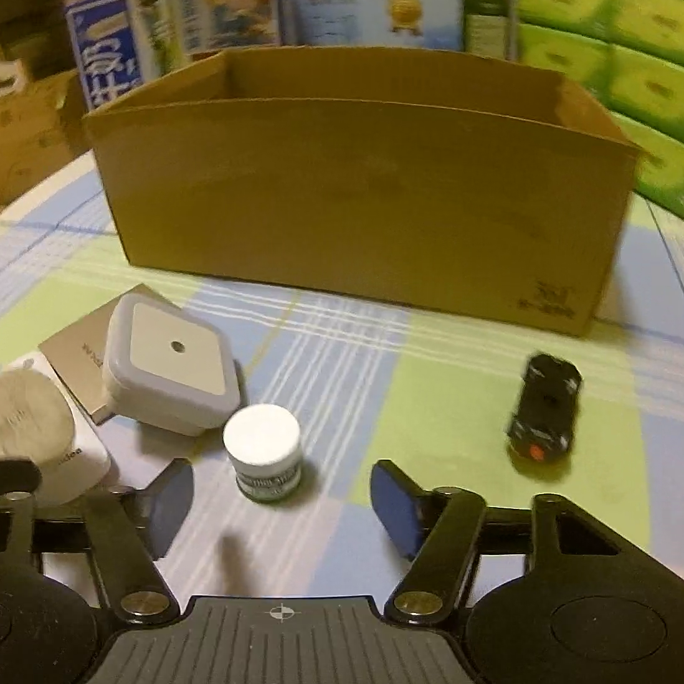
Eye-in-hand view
lens-to-small white-lidded salve jar at pixel x=263, y=448 distance: 7 inches
width of the small white-lidded salve jar at pixel x=263, y=448: 1 inch
